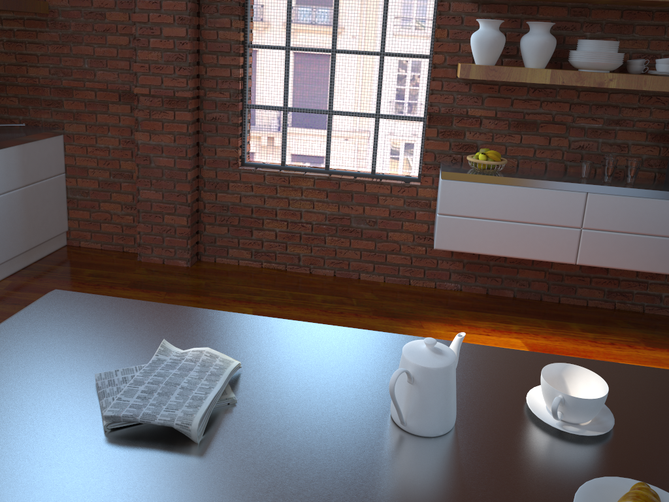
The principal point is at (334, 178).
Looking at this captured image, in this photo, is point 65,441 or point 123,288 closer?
point 65,441

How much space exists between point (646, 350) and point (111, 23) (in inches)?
150

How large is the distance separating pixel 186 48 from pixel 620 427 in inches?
126

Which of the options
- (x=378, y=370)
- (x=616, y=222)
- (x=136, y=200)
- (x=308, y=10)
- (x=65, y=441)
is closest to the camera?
(x=65, y=441)

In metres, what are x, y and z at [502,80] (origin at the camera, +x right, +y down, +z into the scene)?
(0.92, -0.54, 3.15)

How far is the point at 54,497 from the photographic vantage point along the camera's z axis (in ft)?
2.68

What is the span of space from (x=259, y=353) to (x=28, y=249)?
3.15m

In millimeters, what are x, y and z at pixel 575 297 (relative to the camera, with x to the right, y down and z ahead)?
(1559, 768, 3711)

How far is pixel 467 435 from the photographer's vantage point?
100 cm

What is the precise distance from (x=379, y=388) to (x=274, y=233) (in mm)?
2863

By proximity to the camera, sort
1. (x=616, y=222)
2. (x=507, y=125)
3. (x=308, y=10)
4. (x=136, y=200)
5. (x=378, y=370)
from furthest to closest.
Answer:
(x=308, y=10) → (x=136, y=200) → (x=507, y=125) → (x=616, y=222) → (x=378, y=370)

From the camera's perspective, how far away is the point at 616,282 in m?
3.64

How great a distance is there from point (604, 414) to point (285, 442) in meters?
0.59

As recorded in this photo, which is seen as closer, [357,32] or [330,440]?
[330,440]

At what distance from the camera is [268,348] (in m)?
1.24

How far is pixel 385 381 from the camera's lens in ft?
3.76

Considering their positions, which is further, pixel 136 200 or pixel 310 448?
pixel 136 200

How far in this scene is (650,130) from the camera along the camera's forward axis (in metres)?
3.42

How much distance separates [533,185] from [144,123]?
2458mm

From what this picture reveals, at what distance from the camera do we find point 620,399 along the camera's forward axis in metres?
1.13

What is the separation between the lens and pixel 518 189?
10.7ft

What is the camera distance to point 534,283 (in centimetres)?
372

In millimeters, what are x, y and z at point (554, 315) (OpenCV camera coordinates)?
(1358, 841, 3539)
